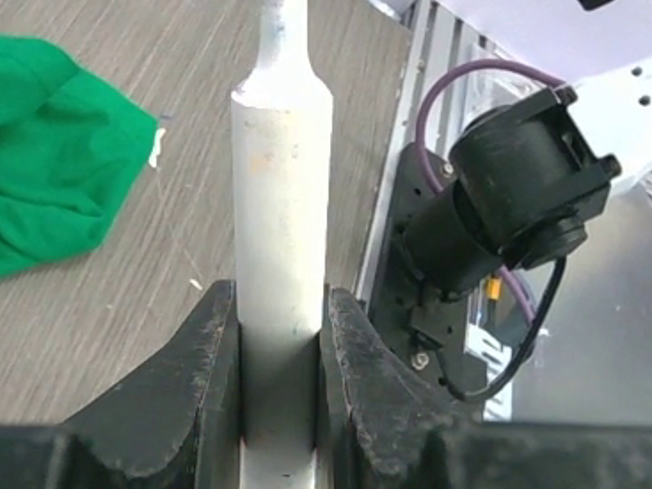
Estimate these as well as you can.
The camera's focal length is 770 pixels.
Give me the range from the camera to the spot at pixel (219, 230). Answer in a sentence. The spot at pixel (219, 230) lies at roughly 45.4 cm from the camera.
distance the spot at pixel (210, 422) and the spot at pixel (375, 192)
Answer in a sentence. The actual distance between the spot at pixel (210, 422) and the spot at pixel (375, 192) is close to 46.1 cm.
What is the depth value of the spot at pixel (375, 192)? Answer in a sentence. The spot at pixel (375, 192) lies at roughly 54.9 cm from the camera.
How far do you reckon the spot at pixel (516, 228) is from the spot at pixel (546, 226)? Answer in a sentence. The spot at pixel (546, 226) lies at a distance from the spot at pixel (516, 228) of about 1.7 cm.
